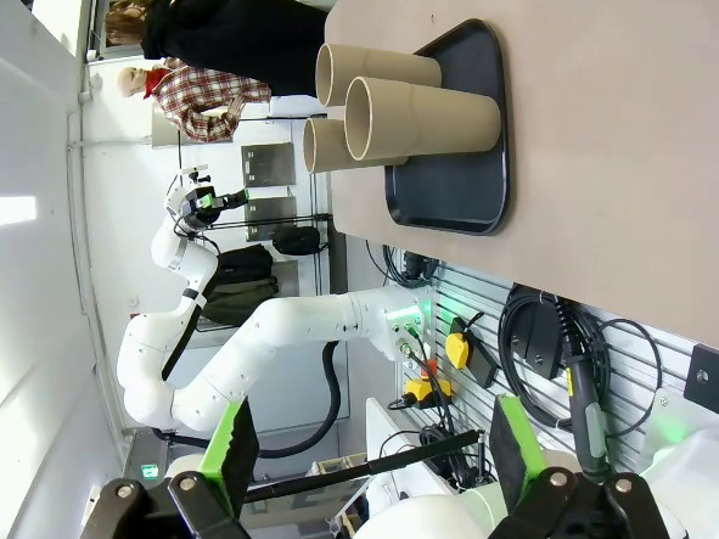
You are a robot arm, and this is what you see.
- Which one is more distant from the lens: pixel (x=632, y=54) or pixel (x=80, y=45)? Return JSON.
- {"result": "pixel (x=80, y=45)"}
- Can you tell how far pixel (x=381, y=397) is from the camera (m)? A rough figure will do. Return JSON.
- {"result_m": 3.5}
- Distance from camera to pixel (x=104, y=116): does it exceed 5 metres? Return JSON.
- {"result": false}
